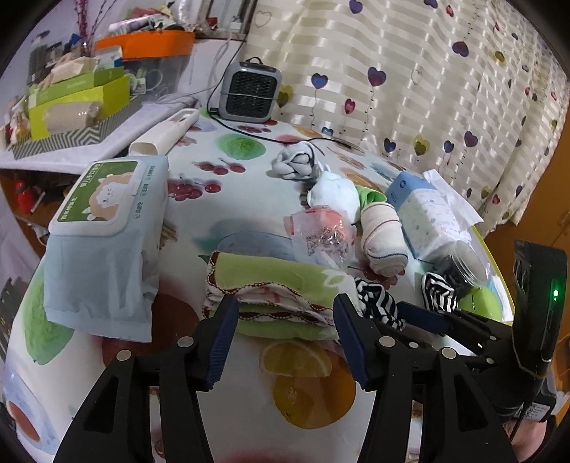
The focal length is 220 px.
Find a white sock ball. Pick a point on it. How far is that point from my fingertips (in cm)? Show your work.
Where the fingertips would meet: pixel (284, 299), depth: about 13.1 cm
White sock ball: pixel (333, 196), depth: about 23.7 cm
Forward = object depth - fingertip depth = 23.7 - 13.1 = 10.6 cm
Right of the fingertips: about 5.5 cm
Down from the fingertips: about -8.6 cm
Total distance = sqrt(forward^2 + right^2 + down^2) = sqrt(10.6^2 + 5.5^2 + (-8.6)^2) = 14.7 cm
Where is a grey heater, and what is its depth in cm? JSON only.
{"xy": [249, 91], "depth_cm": 36.0}
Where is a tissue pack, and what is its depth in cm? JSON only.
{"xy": [428, 217], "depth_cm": 24.3}
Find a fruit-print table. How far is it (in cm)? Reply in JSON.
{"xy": [200, 171], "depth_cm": 25.7}
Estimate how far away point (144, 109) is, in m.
0.389
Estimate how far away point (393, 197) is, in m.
0.323
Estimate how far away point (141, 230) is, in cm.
11.2
